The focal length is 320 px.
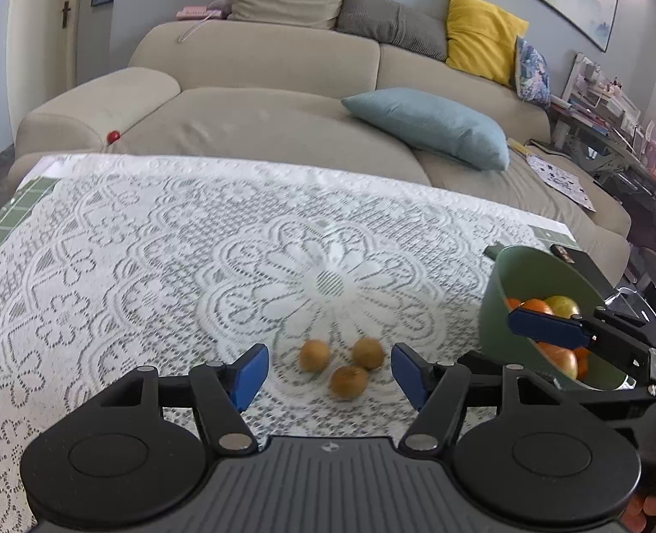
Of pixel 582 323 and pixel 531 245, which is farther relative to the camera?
pixel 531 245

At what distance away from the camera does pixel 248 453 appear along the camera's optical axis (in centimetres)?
5.5

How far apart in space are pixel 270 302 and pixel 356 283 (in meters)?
0.095

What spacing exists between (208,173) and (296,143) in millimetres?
218

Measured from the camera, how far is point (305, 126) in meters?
0.672

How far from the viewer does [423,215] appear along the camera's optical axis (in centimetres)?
48.2

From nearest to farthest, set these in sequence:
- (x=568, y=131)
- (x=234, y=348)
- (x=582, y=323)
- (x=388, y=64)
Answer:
1. (x=582, y=323)
2. (x=234, y=348)
3. (x=388, y=64)
4. (x=568, y=131)

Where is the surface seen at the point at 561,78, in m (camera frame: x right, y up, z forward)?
(1.332, 1.089, 1.192)

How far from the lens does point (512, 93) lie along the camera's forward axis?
1148mm

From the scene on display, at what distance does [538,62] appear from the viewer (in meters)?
1.039

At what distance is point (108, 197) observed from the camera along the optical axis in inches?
14.39

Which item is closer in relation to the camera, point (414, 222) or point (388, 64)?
point (414, 222)

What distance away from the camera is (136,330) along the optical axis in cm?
23.5

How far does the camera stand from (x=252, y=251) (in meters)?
0.342

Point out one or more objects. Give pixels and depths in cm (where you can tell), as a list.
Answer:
- beige sofa (264,127): 63.7 cm
- black notebook (561,252)
- lace tablecloth (158,267)
- green bowl (494,322): 24.8 cm
- blue cushion (430,122): 69.6 cm

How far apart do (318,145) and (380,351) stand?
489 millimetres

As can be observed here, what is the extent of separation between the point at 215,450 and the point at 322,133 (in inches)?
27.18

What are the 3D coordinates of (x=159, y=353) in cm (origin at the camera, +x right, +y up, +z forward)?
(-13.8, -7.0, 22.6)
